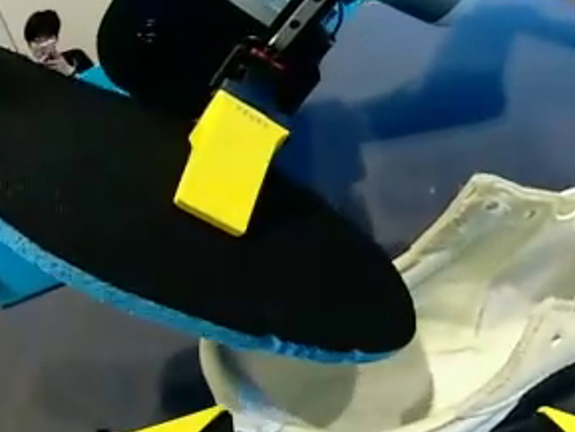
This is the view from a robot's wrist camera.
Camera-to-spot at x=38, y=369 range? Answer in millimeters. 345
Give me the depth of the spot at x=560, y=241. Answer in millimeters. 140
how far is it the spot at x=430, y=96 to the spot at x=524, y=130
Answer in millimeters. 127
